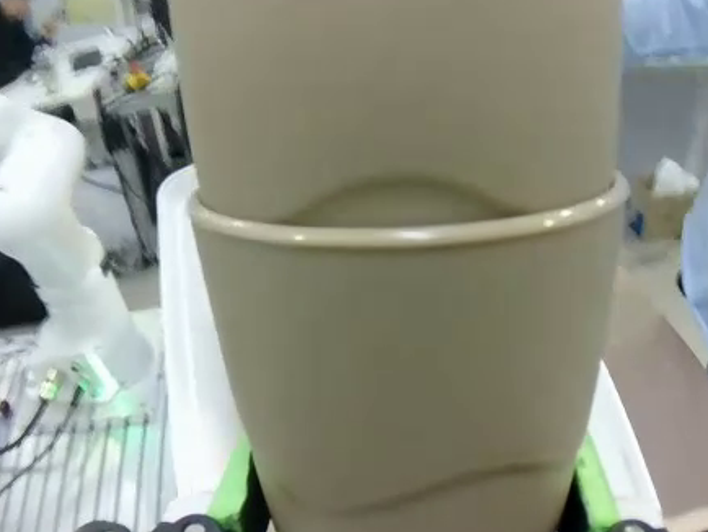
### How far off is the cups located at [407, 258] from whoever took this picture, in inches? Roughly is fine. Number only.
3

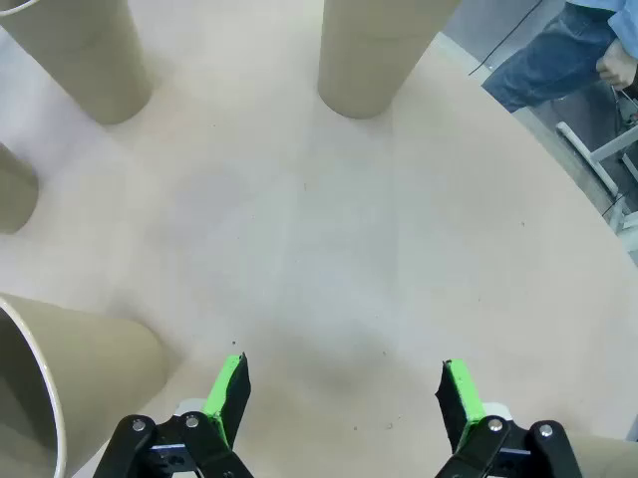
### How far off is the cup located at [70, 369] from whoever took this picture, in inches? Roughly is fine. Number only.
4

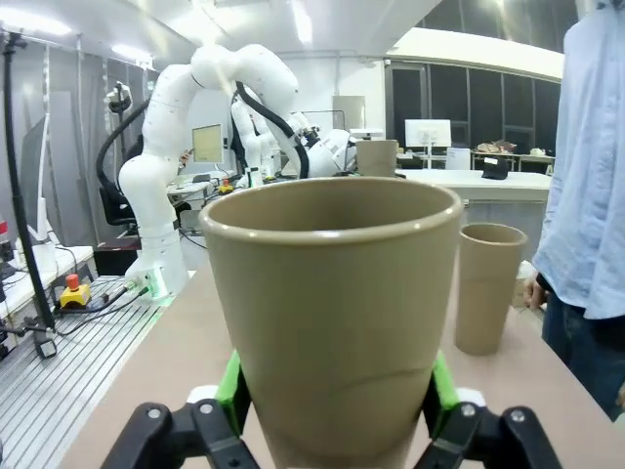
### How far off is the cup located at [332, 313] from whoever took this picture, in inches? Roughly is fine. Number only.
3

